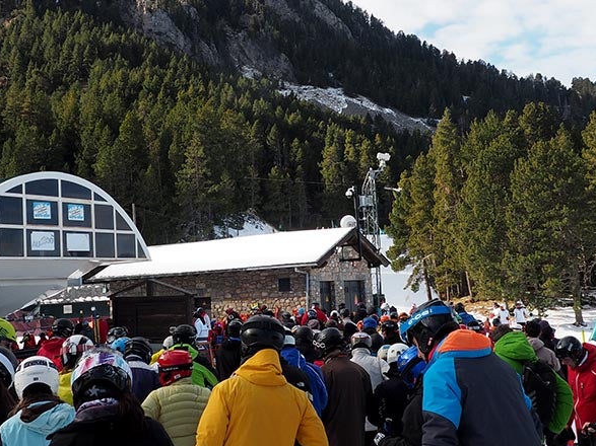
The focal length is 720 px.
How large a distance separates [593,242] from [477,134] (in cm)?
1985

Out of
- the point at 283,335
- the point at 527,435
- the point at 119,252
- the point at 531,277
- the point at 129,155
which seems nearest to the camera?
the point at 527,435

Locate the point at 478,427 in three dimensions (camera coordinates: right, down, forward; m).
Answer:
(0.82, 0.93, 3.34)

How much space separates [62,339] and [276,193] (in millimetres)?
59587

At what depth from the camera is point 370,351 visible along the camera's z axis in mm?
7186

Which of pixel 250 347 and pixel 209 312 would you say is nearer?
pixel 250 347

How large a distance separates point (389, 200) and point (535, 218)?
3962 cm

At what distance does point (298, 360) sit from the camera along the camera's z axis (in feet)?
16.8

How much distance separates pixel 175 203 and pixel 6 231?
42557 mm

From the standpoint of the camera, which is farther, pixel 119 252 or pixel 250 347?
pixel 119 252

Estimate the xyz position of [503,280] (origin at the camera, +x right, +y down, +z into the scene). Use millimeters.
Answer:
(10489, 2892, 37156)

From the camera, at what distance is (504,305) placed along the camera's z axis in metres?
37.1

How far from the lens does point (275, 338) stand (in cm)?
383

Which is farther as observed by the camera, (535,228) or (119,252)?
(535,228)

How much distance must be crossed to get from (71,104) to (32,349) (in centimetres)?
6320

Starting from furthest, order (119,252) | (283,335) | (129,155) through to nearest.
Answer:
(129,155)
(119,252)
(283,335)

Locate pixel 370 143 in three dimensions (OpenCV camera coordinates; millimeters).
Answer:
(7961, -8877, 79005)

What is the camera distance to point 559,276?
3505 cm

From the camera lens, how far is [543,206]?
119 feet

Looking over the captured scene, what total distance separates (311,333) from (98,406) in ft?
16.9

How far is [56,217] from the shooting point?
21.2 m

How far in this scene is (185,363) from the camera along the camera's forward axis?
4570 millimetres

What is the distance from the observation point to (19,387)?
12.4 ft
